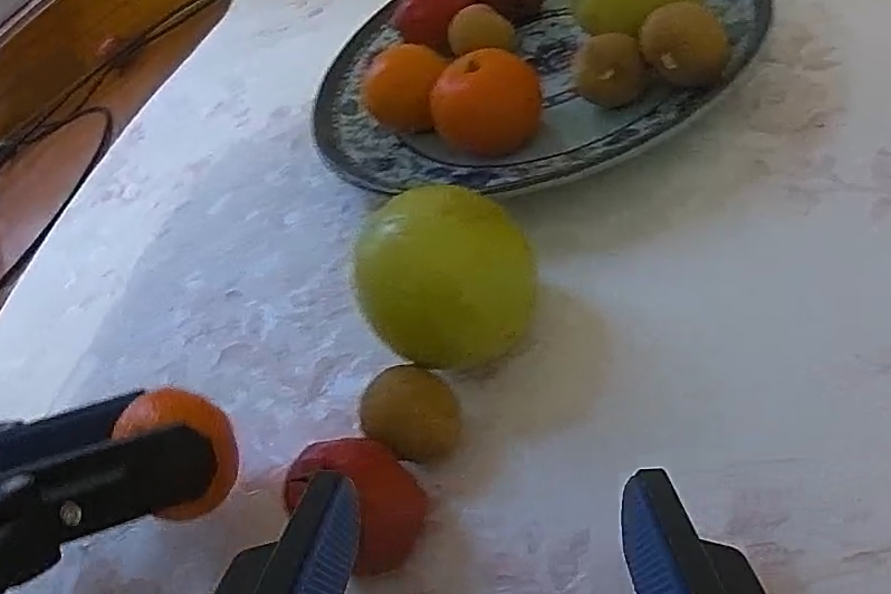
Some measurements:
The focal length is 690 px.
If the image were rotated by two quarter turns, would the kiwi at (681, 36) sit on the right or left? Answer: Left
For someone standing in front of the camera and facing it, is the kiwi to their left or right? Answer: Left
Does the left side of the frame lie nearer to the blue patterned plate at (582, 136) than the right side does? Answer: No
